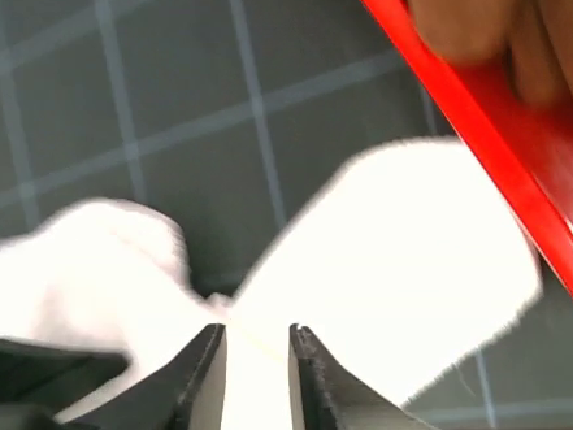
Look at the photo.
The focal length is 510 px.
Input: Find: distance between gripper tips and the brown cloth @ (477,13). Reply in plain English.
Output: Estimated at 15.5 cm.
Input: If the hand keeps moving straight where it points, how far until the fingertips are level with the pale pastel-patched cloth @ (406,264)? Reply in plain English.
Output: Around 11.7 cm to go.
Input: Exercise: find the lateral displacement from the fingertips to the pale pastel-patched cloth @ (406,264). Reply in plain English.
Output: Something like 8.6 cm right.
